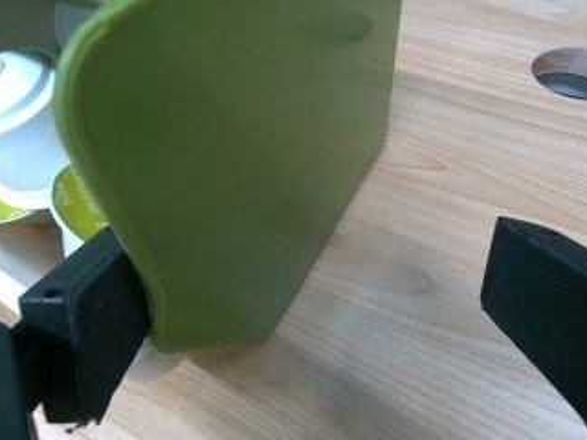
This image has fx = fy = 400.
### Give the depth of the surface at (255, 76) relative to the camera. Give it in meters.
0.085

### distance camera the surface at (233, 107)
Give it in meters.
0.082

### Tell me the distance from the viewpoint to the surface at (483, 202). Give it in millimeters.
183

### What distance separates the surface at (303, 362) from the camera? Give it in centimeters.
14.9

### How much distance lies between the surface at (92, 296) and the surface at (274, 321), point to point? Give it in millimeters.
98

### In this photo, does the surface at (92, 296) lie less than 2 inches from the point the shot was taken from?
no

